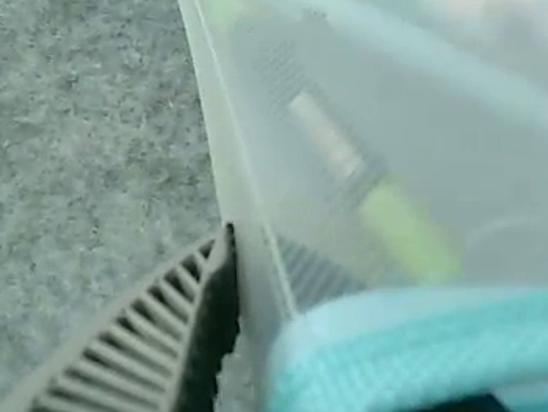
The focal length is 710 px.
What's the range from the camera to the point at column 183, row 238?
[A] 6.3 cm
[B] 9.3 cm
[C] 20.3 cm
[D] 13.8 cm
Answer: [C] 20.3 cm
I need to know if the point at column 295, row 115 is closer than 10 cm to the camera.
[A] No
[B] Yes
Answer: [A] No
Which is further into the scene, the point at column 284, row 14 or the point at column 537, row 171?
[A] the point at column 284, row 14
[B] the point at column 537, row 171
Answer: [A] the point at column 284, row 14
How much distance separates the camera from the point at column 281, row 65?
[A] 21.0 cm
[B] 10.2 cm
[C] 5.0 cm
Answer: [A] 21.0 cm
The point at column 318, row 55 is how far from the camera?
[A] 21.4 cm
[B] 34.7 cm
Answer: [A] 21.4 cm
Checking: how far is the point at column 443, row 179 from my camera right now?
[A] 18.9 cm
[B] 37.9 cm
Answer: [A] 18.9 cm
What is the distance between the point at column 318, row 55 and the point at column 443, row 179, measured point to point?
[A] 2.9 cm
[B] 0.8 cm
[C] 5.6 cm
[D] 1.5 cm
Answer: [C] 5.6 cm
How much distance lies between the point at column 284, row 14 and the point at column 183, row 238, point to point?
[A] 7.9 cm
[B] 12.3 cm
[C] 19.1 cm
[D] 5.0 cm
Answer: [A] 7.9 cm
